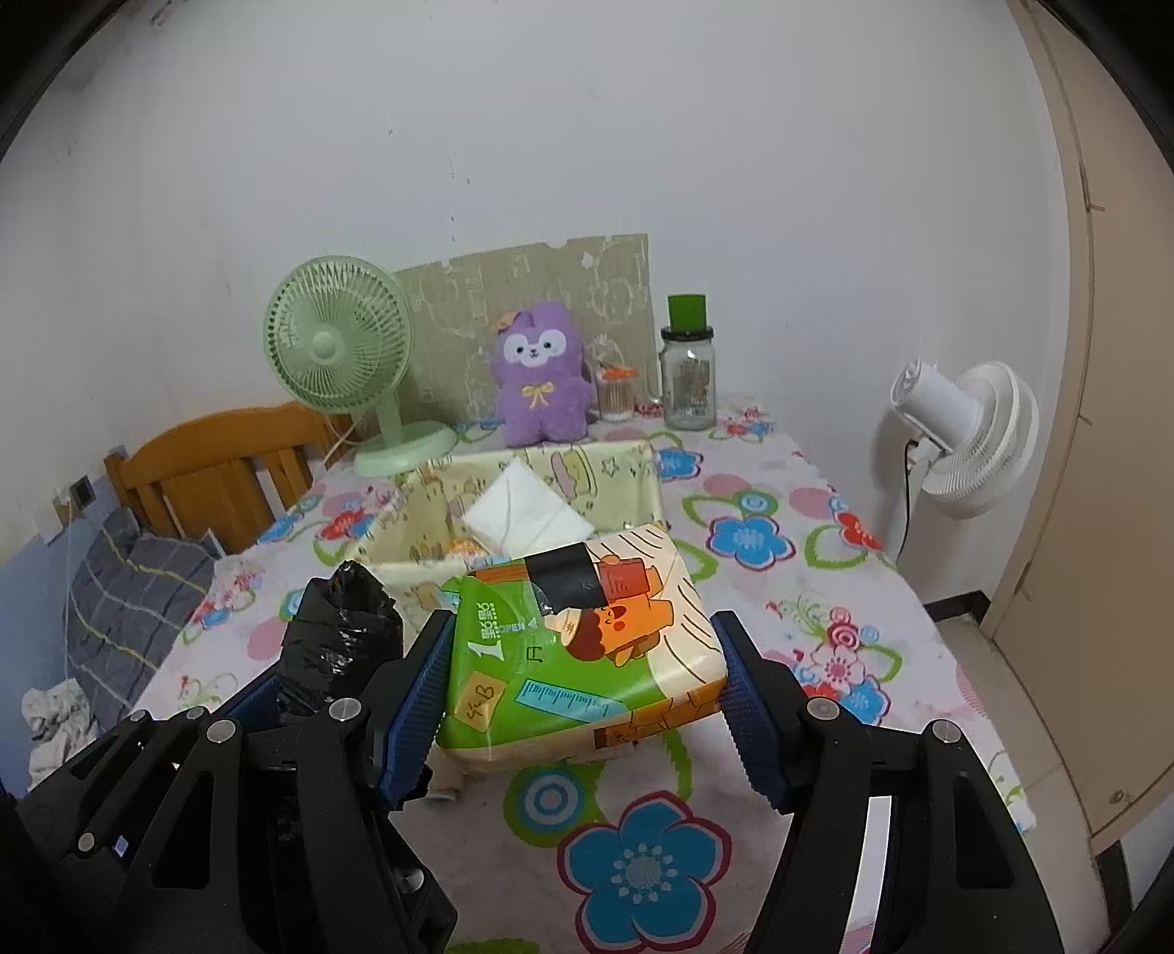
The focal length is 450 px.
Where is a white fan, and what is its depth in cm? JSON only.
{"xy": [947, 465], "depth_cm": 56.7}
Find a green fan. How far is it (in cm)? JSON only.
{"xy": [336, 319], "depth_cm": 45.5}
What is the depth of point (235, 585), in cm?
39.7
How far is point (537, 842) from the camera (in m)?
0.18
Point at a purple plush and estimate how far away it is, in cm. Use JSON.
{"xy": [544, 392], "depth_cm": 60.1}
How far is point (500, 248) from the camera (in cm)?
61.7
